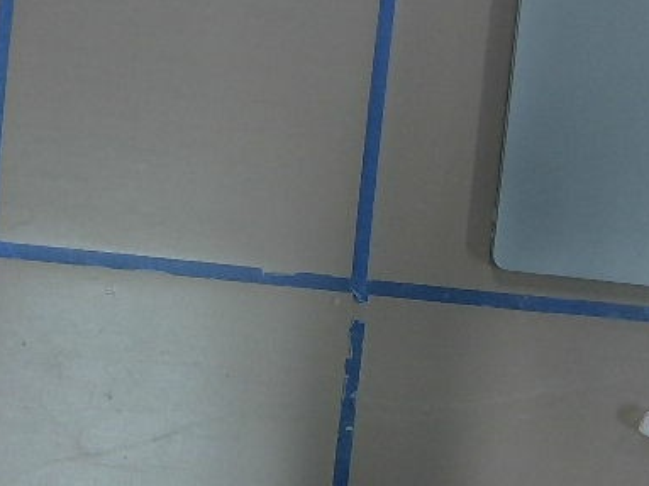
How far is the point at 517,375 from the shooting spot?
1.689 ft

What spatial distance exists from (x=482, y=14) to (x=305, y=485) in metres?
0.322

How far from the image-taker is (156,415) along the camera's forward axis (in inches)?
19.39

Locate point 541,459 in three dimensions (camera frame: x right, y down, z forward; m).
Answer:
(0.139, 0.140, 0.516)

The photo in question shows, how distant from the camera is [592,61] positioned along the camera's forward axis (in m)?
0.513

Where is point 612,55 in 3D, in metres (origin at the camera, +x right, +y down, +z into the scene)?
(0.182, -0.119, 0.514)

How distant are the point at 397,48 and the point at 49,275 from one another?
10.40 inches

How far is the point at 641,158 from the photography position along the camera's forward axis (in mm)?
514

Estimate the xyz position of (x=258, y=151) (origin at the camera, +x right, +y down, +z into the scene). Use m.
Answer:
(-0.042, -0.058, 0.500)

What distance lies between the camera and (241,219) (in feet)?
1.637

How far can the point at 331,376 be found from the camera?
1.651ft

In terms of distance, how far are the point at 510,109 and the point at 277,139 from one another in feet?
0.490

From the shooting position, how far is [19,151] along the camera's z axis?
0.486 m

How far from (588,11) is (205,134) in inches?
10.03

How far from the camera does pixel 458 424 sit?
511 mm

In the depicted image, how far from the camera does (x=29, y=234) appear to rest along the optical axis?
48.7 centimetres

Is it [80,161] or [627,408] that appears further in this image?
[627,408]

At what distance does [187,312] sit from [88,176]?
10.6 cm

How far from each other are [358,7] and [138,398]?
0.286 metres
